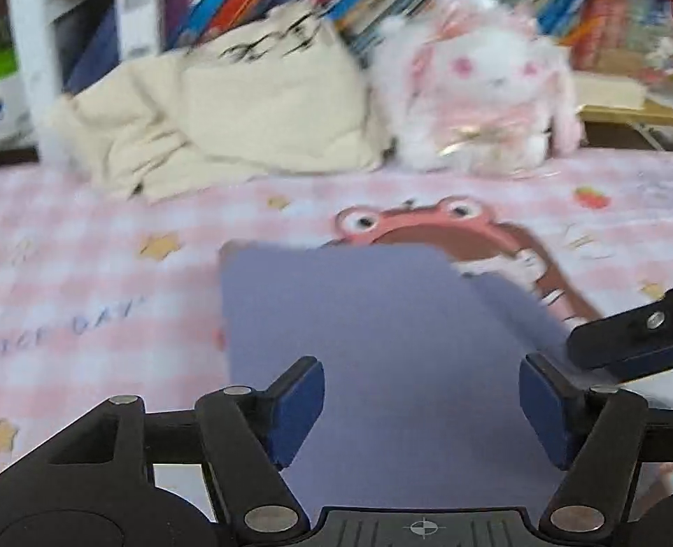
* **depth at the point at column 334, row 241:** 41.7 centimetres.
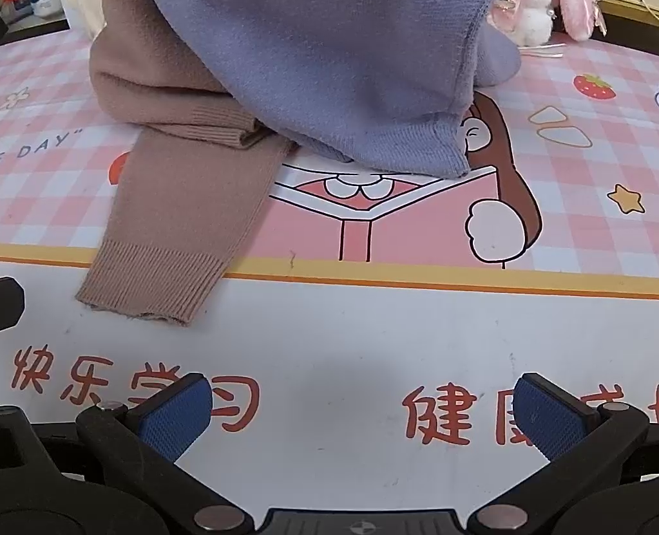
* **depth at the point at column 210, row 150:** 28.9 centimetres.
